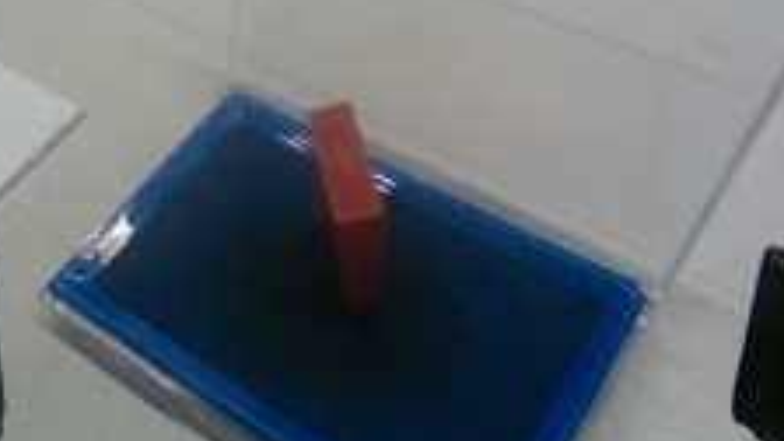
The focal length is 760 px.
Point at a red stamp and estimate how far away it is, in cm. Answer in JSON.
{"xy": [351, 208], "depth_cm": 15.8}
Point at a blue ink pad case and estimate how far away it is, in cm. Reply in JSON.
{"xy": [344, 351], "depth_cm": 18.5}
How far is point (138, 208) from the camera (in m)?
0.214
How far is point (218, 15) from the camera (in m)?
0.279
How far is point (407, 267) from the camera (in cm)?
19.6
